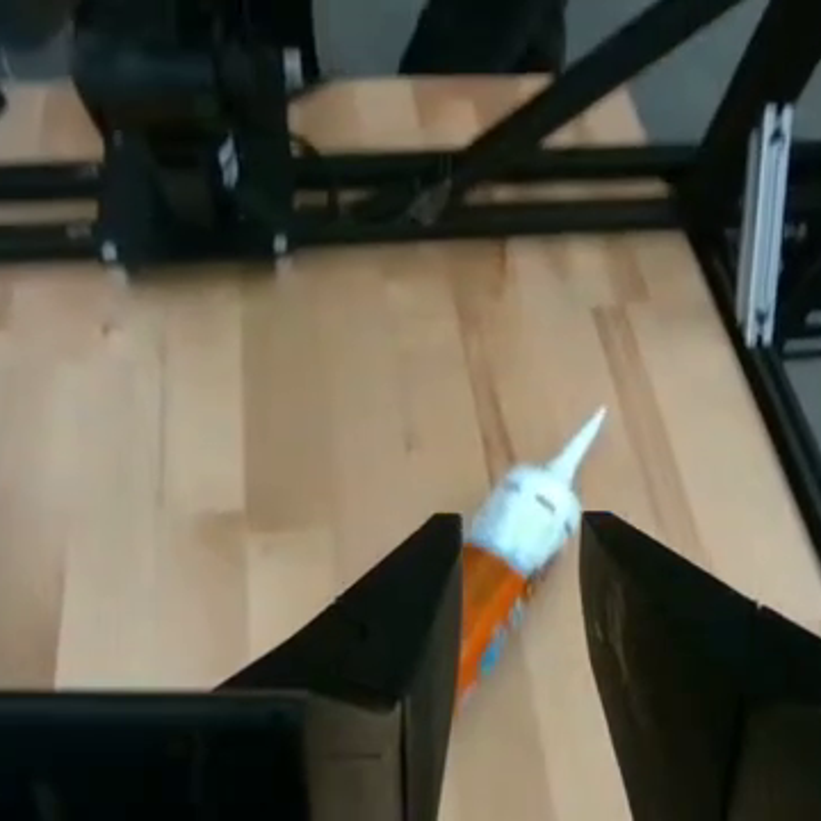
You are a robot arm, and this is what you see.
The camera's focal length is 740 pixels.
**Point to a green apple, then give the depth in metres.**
I don't see the green apple anywhere in the frame.

